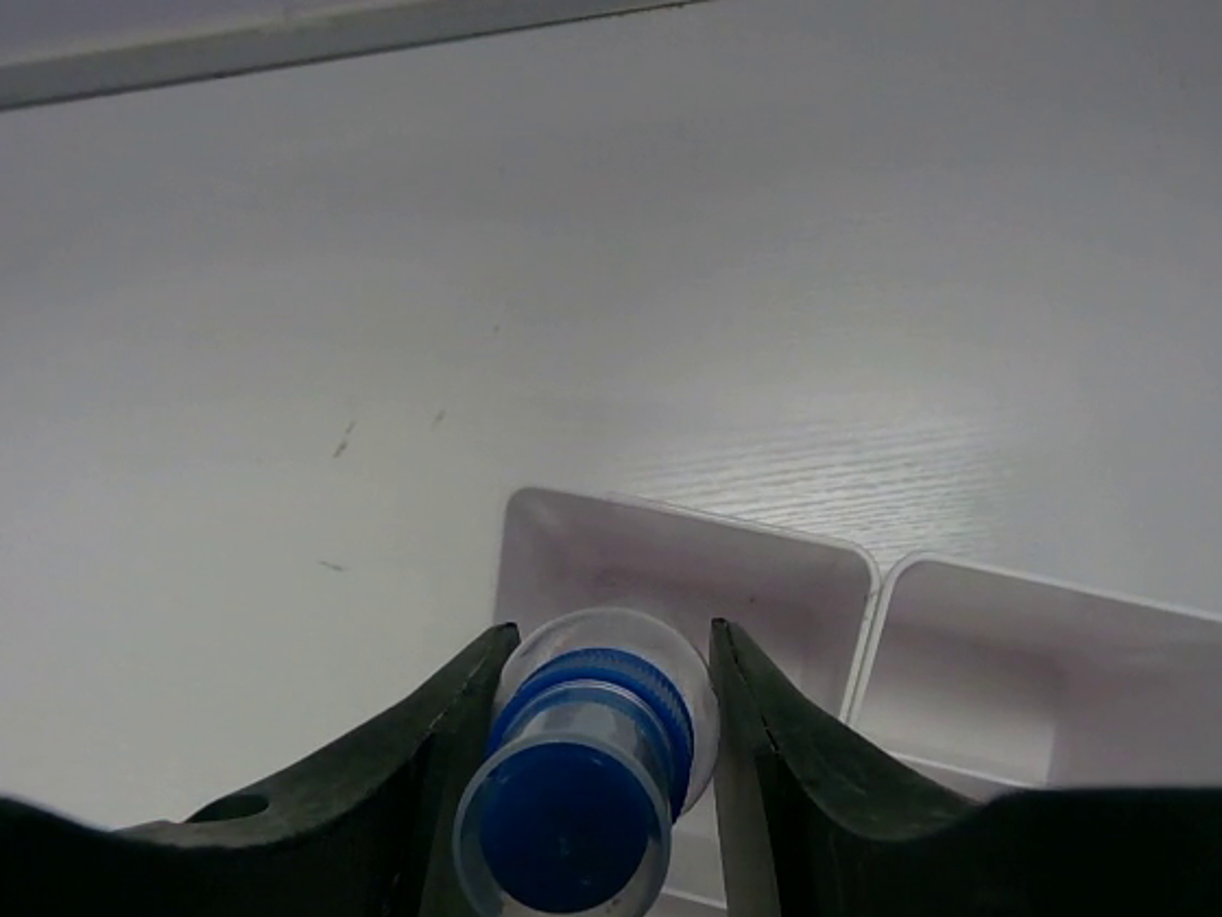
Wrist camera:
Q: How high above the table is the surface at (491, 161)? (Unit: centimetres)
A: 0.0 cm
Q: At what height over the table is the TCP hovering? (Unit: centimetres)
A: 19.2 cm
